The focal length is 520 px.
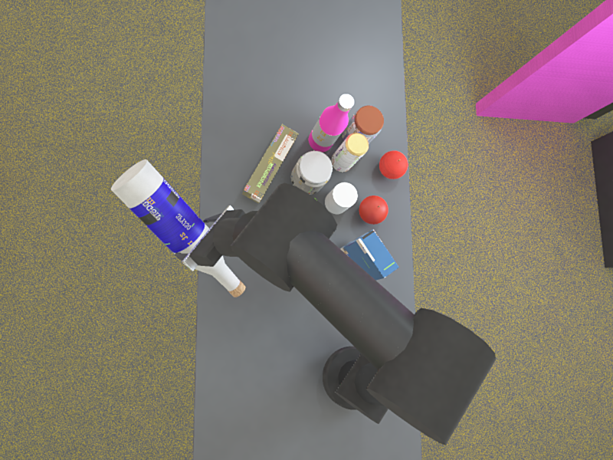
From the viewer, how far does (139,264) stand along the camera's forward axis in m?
1.988

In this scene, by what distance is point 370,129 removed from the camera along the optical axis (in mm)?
1176

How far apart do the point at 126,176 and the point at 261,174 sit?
14.81 inches

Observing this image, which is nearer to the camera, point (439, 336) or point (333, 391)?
point (439, 336)

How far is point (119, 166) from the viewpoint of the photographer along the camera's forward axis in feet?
6.681

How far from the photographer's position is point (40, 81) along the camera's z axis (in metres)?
2.032

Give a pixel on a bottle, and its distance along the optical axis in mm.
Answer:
(331,124), 1115 mm

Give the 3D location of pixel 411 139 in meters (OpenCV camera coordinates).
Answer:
(0.467, -0.402, 2.314)

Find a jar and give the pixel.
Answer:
(312, 172)

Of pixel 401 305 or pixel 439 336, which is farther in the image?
pixel 401 305

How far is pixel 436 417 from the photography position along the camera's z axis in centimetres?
54.2

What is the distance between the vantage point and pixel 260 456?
3.659 ft

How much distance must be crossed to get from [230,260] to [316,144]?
0.337 metres

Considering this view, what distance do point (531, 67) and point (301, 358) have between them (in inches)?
59.64

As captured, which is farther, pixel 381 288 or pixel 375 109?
pixel 375 109

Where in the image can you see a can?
[349,152]

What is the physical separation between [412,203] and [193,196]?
92.7 cm

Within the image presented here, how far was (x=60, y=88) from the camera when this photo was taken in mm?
2043

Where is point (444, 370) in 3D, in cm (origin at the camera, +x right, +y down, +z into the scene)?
(14.5, 14.9, 55.2)

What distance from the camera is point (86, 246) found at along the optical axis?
1960 millimetres
